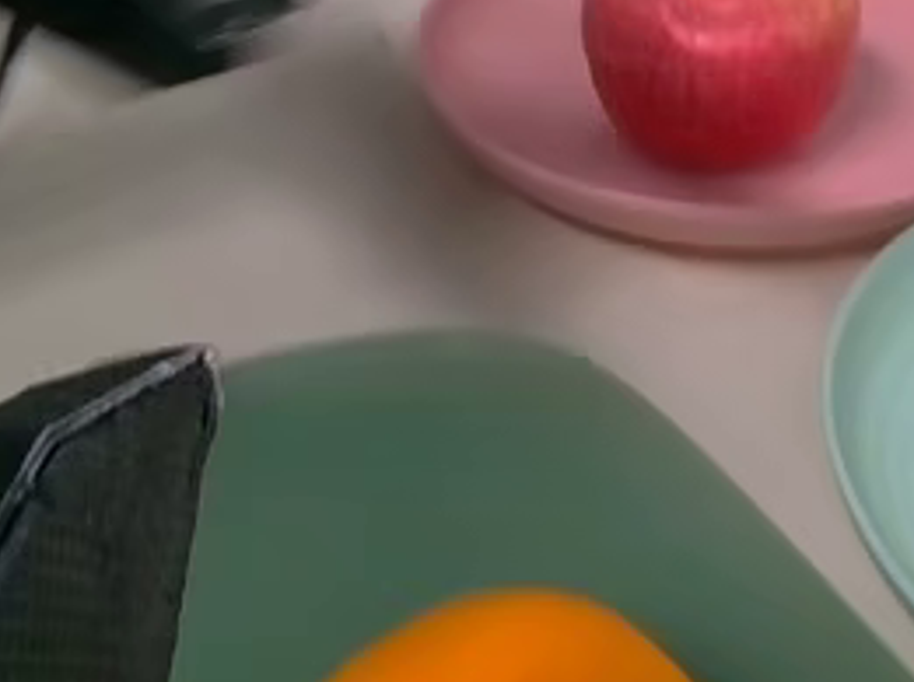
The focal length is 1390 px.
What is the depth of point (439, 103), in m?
0.40
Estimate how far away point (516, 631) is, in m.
0.20
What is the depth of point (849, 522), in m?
0.30
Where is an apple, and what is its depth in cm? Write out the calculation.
Position in the image: (723, 19)
Edges: (583, 29), (859, 29)
Apparent size = 859 − 583 = 276 px
Physical size ≈ 7.8 cm
Depth = focal length × physical size / apparent size = 1390 × 7.8 / 276 = 39.3 cm
